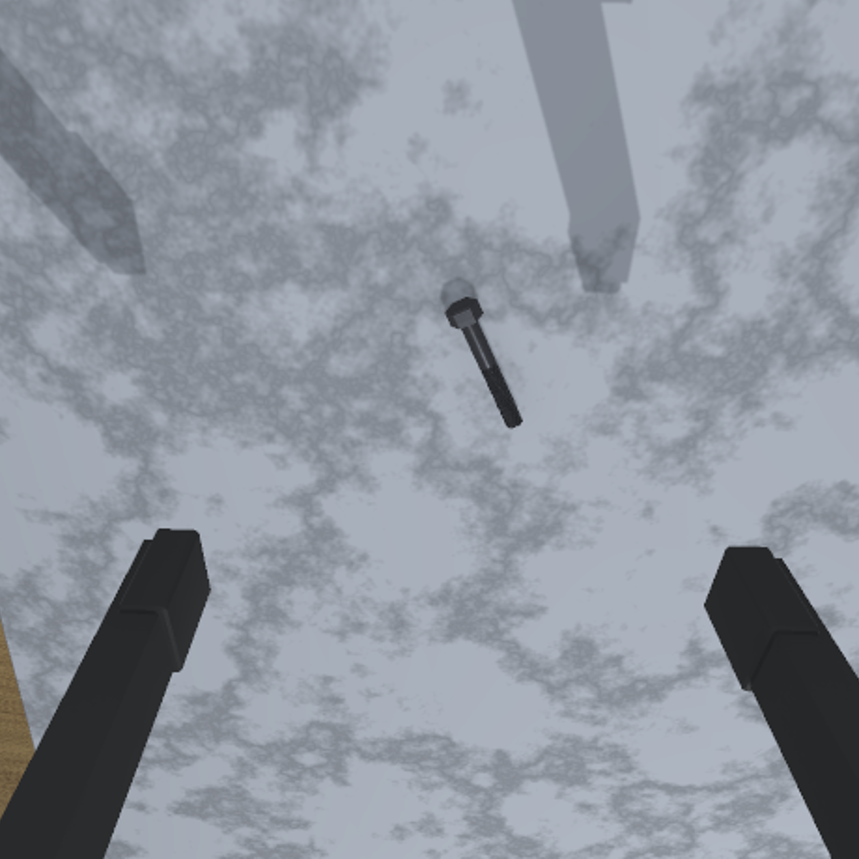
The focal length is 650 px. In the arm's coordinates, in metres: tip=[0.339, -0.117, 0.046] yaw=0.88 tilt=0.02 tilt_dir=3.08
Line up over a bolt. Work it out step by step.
Bolt: pixel (484, 355)
Where the gripper would land: (450, 403)
Error right in the image ≈ 0.008 m
Error up in the image ≈ 0.018 m
Image right, in the arm's axes = (cos(yaw), sin(yaw)) = (cos(0.88), sin(0.88)) = (0.637, 0.771)
Image up, in the arm's axes = (-sin(yaw), cos(yaw)) = (-0.771, 0.637)
Move = error right · image right + error up · image up = 0.008 · (0.637, 0.771) + 0.018 · (-0.771, 0.637) = (-0.009, 0.018) m
Goal = tip + move = (0.339, -0.117) + (-0.009, 0.018) = (0.330, -0.099) m
Distance to move = √((-0.009)² + 0.018²) = 0.02012 m
Lined up before moving (within 0.02 m)? 0.02012 ≥ 0.02, so no
